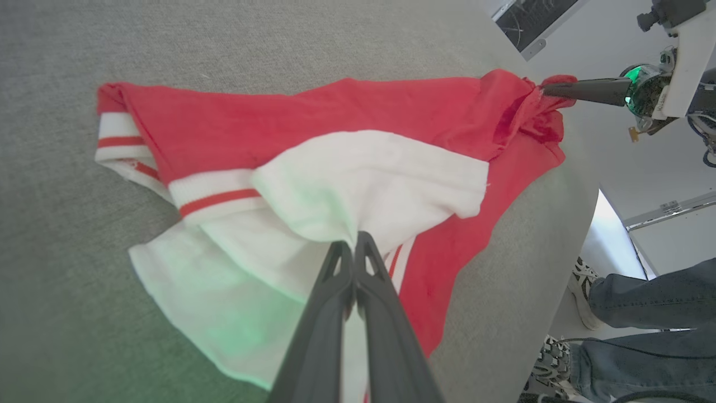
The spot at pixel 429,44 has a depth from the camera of 33 centimetres.
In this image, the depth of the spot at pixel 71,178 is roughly 12 centimetres.
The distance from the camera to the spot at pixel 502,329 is 20 centimetres.
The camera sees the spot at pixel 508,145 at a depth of 28 centimetres.
